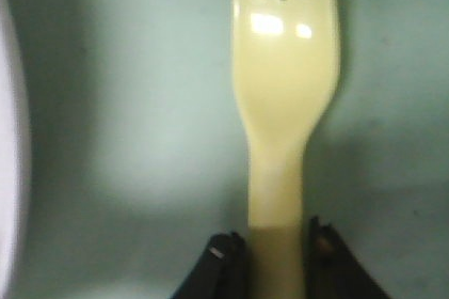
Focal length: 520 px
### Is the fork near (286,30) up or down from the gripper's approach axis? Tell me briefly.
You'd move up.

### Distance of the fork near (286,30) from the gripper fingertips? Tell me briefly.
The gap is 0.054 meters.

